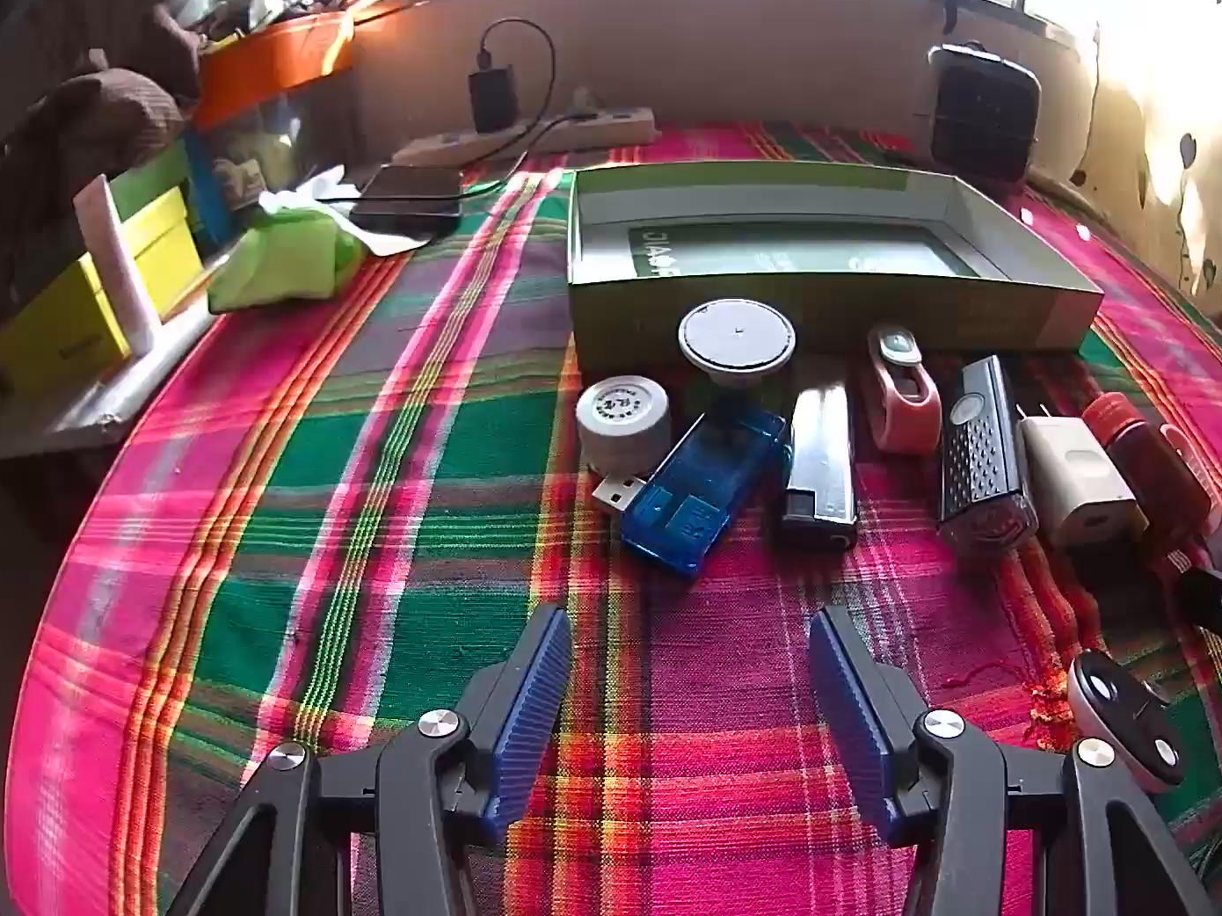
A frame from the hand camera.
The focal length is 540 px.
hey which is further back, the box @ (848, 248) or the power strip

the power strip

Estimate the translucent blue USB stick's real width, not how big it looks in the image.

0.02 metres

